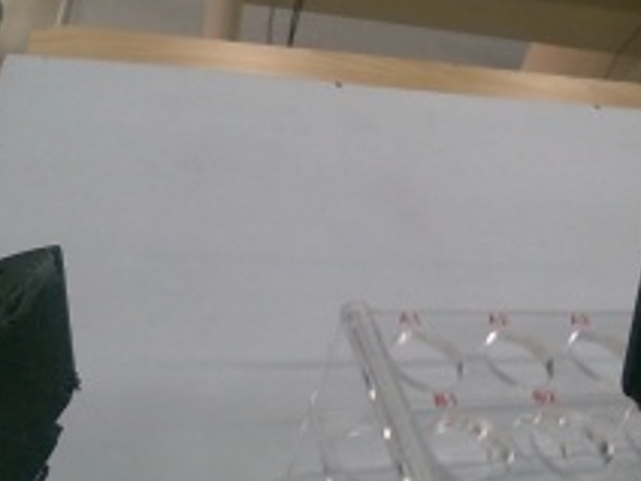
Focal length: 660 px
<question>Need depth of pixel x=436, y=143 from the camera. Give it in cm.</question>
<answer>Seen from the camera, pixel x=436, y=143 lies at a depth of 39.6 centimetres.</answer>
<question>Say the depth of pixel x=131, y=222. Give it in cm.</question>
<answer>The camera depth at pixel x=131, y=222 is 27.6 centimetres.</answer>
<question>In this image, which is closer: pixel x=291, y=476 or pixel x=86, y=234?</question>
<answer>Between pixel x=291, y=476 and pixel x=86, y=234, the one more in the foreground is pixel x=291, y=476.</answer>
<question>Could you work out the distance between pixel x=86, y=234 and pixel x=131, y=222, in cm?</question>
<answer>In the real scene, pixel x=86, y=234 and pixel x=131, y=222 are separated by 2.0 centimetres, point to point.</answer>
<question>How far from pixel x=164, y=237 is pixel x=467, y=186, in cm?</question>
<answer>The segment joining pixel x=467, y=186 and pixel x=164, y=237 has a length of 17.4 centimetres.</answer>
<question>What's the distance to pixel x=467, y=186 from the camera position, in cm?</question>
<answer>Seen from the camera, pixel x=467, y=186 lies at a depth of 36.4 centimetres.</answer>
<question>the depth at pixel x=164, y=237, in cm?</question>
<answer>Relative to the camera, pixel x=164, y=237 sits at a depth of 27.2 centimetres.</answer>
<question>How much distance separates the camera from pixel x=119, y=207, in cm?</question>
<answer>Measured from the camera, pixel x=119, y=207 is 28.1 centimetres away.</answer>
